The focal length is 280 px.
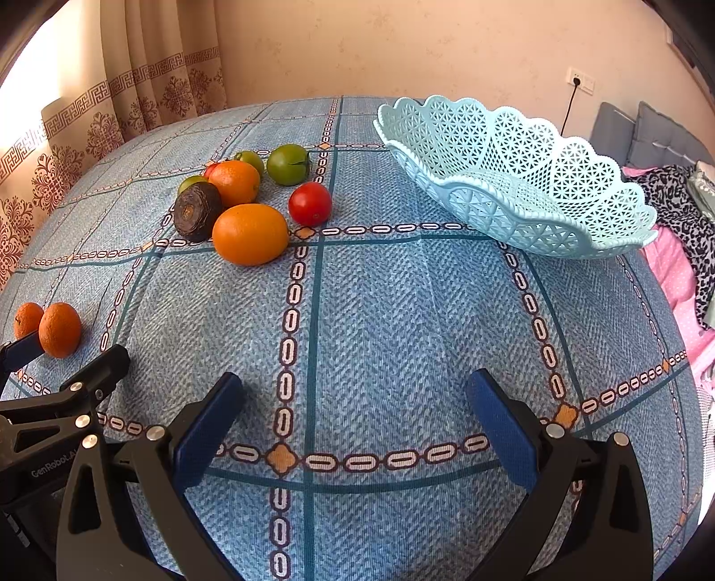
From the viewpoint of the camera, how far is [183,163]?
0.248 m

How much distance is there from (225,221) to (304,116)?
280 millimetres

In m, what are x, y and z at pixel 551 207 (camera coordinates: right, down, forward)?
(0.162, -0.072, 0.176)

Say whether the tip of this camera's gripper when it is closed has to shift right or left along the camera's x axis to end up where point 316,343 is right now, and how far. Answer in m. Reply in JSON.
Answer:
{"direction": "left", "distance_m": 0.019}

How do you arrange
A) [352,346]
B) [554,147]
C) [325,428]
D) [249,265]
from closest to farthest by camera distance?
[325,428] → [352,346] → [249,265] → [554,147]

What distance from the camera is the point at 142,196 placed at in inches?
8.30

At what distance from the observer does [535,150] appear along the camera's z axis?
7.83 inches

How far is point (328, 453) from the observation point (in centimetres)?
9.4

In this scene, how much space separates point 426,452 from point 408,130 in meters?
0.218

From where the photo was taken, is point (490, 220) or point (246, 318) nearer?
point (490, 220)

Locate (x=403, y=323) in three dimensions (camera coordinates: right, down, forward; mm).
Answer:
(23, 14, 127)

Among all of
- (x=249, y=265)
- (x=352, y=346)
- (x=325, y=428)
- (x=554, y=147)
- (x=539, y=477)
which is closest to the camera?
(x=539, y=477)

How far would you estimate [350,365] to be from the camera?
4.58 inches

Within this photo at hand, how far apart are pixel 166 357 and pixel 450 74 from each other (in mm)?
1212

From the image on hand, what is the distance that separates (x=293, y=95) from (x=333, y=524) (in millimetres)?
1223

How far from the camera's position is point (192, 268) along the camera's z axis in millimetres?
152

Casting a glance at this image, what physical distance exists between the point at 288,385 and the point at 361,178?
0.167 m

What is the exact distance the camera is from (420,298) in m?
0.135

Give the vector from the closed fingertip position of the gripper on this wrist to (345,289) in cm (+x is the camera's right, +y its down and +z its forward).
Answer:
(-0.6, -3.9, 1.1)

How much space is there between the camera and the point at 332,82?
2.749 ft

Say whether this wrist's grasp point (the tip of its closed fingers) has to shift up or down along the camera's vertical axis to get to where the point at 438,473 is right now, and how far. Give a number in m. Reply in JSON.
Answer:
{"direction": "down", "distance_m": 0.033}

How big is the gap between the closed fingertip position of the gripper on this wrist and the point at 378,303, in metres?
0.035

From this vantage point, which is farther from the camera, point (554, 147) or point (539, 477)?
point (554, 147)

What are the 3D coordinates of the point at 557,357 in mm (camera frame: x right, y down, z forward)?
(102, 31, 107)

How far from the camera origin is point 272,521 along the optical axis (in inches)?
2.97

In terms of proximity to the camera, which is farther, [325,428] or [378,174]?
[378,174]

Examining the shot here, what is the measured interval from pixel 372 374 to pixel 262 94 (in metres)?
1.203
